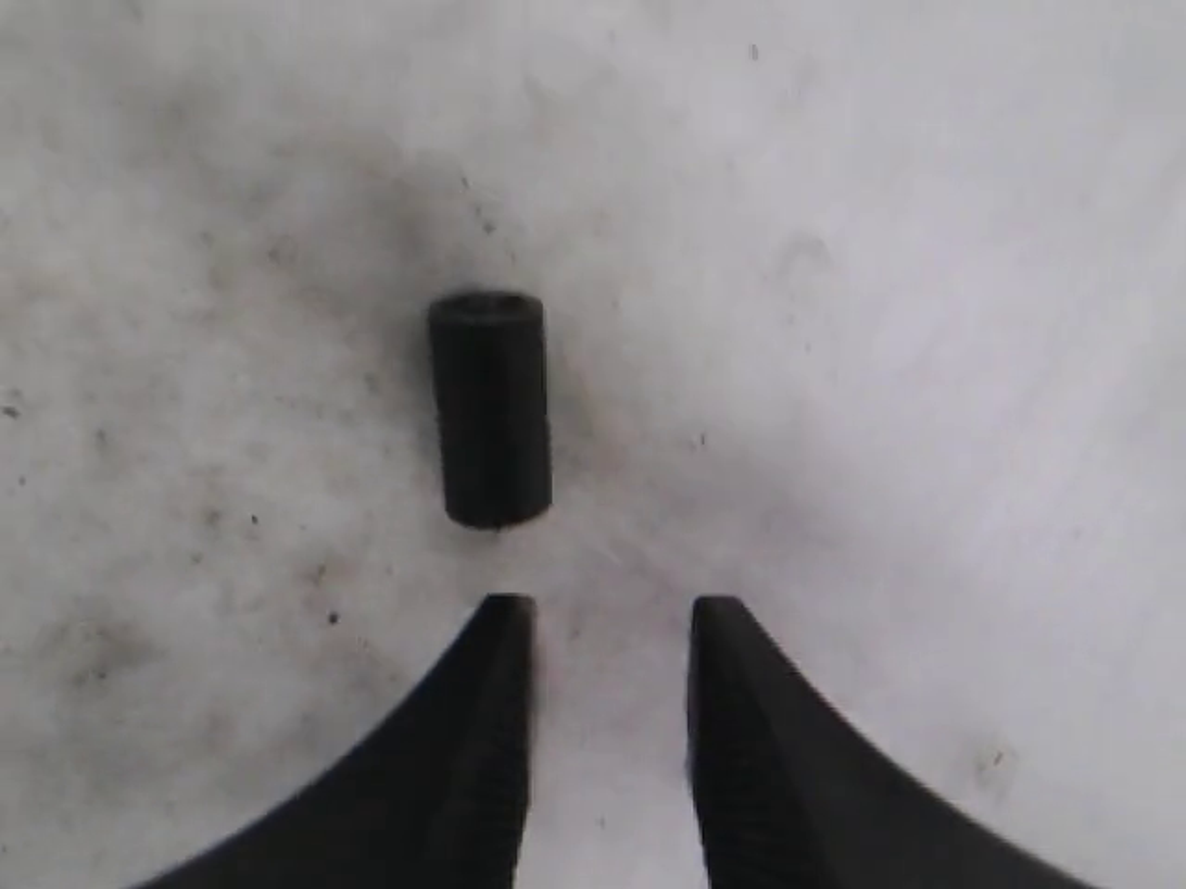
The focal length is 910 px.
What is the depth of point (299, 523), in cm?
14.6
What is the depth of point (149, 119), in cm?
12.1
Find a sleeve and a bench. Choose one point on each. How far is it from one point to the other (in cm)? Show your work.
Sleeve: at (492, 412), depth ≈ 14.0 cm
Bench: at (892, 278), depth ≈ 18.9 cm
Offset in the image plane ≈ 8.2 cm
Depth offset = 18.9 − 14.0 = 4.9 cm
Straight-line distance = √(offset in the image plane² + depth offset²) = √(8.2² + 4.9²) = 9.6 cm
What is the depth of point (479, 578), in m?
0.16
